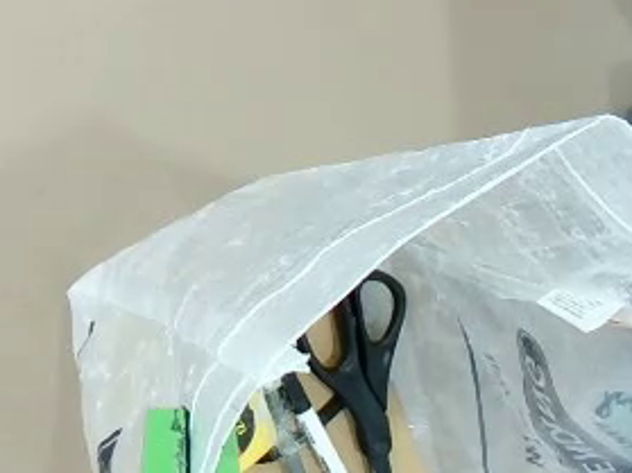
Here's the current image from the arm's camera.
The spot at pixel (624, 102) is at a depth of 58.9 centimetres.
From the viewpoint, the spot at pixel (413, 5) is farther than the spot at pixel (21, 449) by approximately 11.8 centimetres.
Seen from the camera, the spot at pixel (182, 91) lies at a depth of 43.4 centimetres.
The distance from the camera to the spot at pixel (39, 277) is 39.6 centimetres.
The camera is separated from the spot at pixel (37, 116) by 39.8 centimetres.
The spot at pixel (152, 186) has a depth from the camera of 42.5 centimetres.
